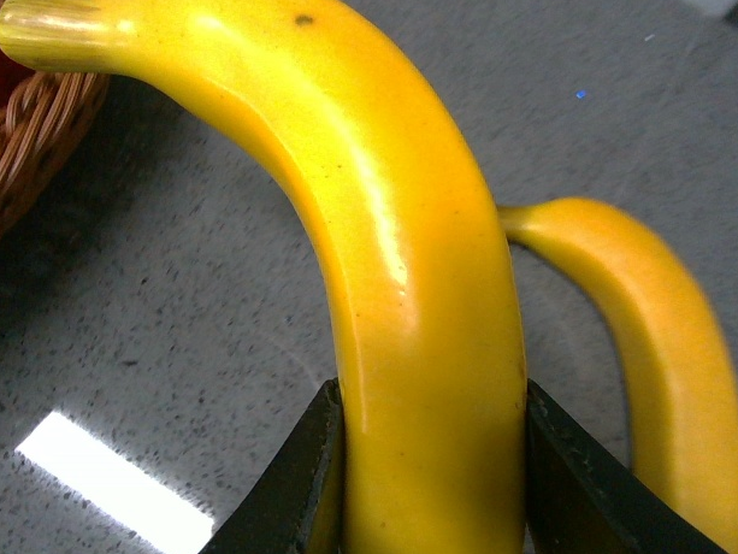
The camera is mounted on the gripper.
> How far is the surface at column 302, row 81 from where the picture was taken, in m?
0.086 metres
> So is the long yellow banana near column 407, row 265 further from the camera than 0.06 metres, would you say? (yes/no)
Yes
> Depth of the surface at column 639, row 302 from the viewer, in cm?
20.5 centimetres
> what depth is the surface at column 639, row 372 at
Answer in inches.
8.2 inches
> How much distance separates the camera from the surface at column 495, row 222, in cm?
8.8 centimetres
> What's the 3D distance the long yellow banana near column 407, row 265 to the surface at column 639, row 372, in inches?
6.9 inches
